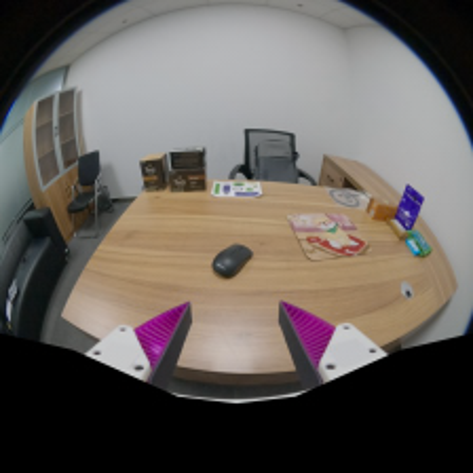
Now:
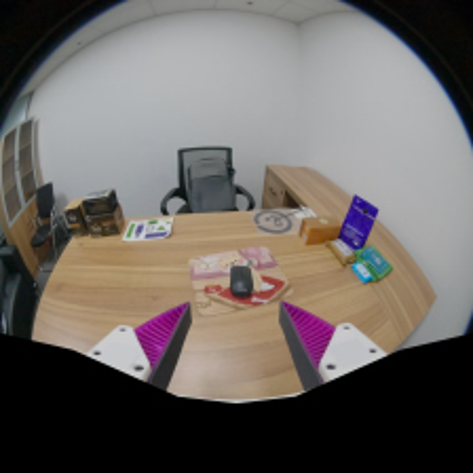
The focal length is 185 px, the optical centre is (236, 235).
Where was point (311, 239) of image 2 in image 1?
[377, 214]
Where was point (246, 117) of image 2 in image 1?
[304, 107]
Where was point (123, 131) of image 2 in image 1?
[183, 107]
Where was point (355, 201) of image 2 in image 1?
[407, 189]
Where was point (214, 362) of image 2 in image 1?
[327, 298]
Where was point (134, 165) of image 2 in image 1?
[192, 141]
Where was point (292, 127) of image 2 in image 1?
[344, 123]
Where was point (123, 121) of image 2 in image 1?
[183, 97]
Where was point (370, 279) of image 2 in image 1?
[418, 253]
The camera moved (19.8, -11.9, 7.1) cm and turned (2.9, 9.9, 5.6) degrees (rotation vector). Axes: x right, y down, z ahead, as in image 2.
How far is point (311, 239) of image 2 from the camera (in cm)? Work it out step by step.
Match in image 1: (377, 214)
Lens distortion: too large to triangulate
Depth by eye ≈ 62.7 cm
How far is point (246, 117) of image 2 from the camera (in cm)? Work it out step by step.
Match in image 1: (304, 107)
Lens distortion: too large to triangulate
Depth by eye ≈ 147.5 cm
